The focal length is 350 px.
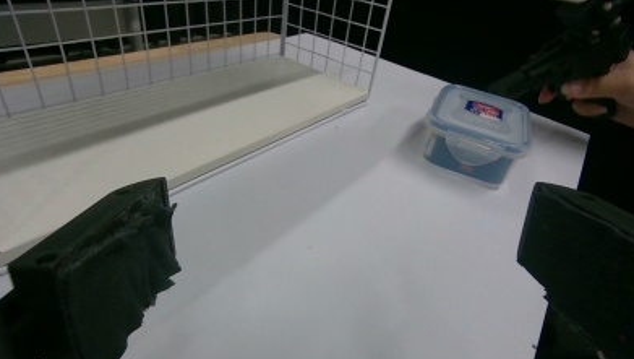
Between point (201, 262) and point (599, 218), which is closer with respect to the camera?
point (599, 218)

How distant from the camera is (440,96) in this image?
368 mm

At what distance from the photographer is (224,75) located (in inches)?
16.70

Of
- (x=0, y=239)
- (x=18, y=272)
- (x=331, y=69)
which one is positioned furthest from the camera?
(x=331, y=69)

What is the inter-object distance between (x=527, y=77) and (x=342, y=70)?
23.8 centimetres

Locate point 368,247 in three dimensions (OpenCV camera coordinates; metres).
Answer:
(0.036, 0.048, 0.249)

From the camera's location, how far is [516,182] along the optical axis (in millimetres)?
349

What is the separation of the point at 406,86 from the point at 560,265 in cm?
47.1

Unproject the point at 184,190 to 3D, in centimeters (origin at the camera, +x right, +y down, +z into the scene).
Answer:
(-10.2, 0.9, 26.8)

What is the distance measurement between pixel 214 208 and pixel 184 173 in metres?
0.037

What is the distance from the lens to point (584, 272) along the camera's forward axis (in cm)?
7.3

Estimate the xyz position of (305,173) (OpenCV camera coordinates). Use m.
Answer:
(-0.010, -0.006, 0.311)

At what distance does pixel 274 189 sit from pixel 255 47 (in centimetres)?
31.5

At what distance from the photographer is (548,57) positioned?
40.3 centimetres

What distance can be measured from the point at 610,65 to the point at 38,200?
523 mm

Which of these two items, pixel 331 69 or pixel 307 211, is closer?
pixel 307 211

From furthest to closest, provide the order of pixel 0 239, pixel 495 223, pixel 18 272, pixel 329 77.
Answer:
pixel 329 77
pixel 495 223
pixel 0 239
pixel 18 272

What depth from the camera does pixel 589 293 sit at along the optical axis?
0.235 feet

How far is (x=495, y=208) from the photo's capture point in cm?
30.8

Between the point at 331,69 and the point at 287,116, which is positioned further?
the point at 331,69

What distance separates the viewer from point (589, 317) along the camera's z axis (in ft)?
0.234

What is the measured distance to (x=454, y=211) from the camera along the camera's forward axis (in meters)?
0.296

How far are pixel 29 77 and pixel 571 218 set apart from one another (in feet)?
1.634
